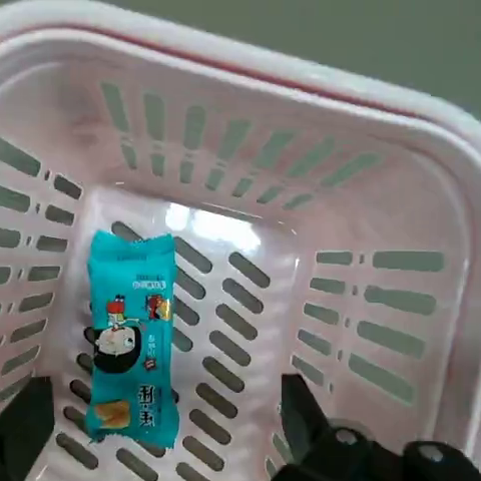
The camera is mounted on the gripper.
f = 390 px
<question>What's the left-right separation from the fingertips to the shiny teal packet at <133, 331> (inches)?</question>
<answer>1.0 left</answer>
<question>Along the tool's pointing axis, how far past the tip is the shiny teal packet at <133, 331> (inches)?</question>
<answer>2.9</answer>
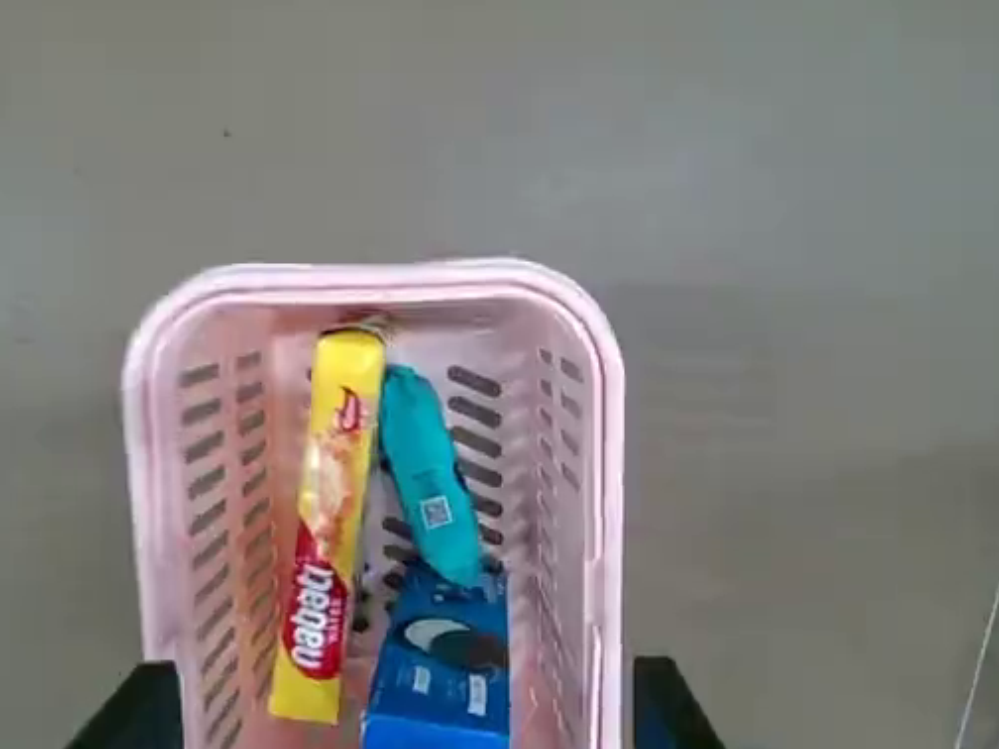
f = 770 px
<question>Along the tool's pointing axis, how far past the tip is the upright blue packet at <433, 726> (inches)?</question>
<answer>5.2</answer>
